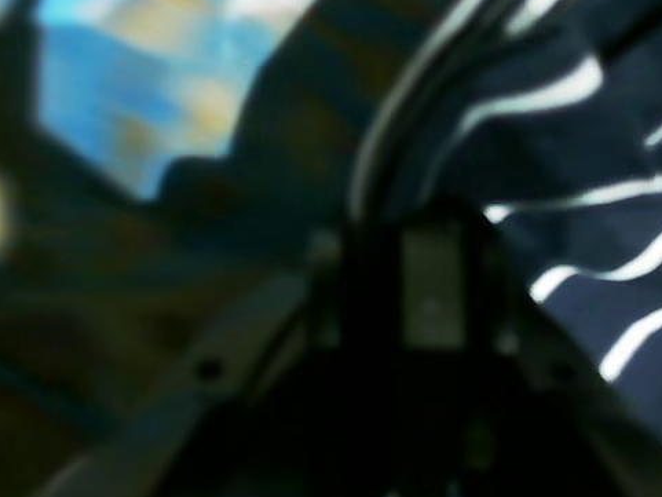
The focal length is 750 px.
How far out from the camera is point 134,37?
5.11 inches

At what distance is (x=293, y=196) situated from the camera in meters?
0.141

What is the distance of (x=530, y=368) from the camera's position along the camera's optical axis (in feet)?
0.272

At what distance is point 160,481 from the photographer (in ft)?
0.231

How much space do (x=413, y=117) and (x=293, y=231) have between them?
37mm

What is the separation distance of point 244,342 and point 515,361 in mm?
33

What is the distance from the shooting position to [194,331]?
145 millimetres

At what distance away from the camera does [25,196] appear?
0.439 ft

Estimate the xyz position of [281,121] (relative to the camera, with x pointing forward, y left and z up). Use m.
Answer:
(0.137, 0.008, 0.022)

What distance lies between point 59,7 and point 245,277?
54 mm

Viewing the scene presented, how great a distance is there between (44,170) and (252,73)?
39mm

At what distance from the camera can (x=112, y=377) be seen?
0.473 ft

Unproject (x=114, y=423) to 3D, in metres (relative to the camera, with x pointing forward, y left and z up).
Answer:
(0.147, 0.041, -0.034)

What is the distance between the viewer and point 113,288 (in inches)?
5.51

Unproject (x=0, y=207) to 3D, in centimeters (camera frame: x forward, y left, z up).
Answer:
(13.4, 5.5, 0.7)

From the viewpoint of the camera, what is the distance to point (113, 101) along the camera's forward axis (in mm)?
132
